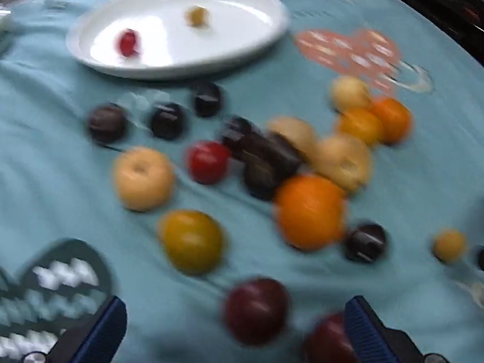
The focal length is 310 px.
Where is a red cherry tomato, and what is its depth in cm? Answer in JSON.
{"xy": [207, 157], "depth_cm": 21.1}
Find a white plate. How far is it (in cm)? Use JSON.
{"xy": [246, 19], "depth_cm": 33.7}
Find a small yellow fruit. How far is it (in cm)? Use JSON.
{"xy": [450, 243], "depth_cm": 18.7}
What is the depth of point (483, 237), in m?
0.205
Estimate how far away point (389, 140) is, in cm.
24.3
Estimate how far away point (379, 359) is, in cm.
8.1
